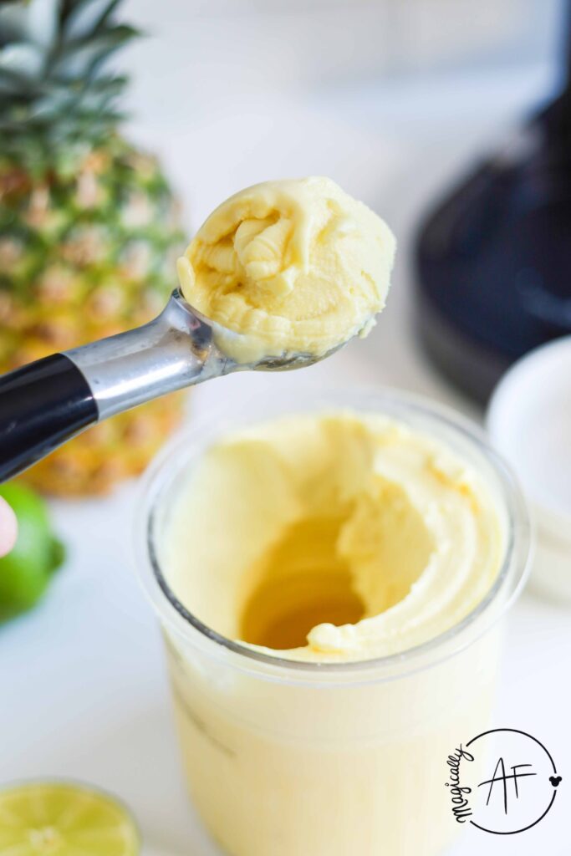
width of the container rim in scene	10 centimeters
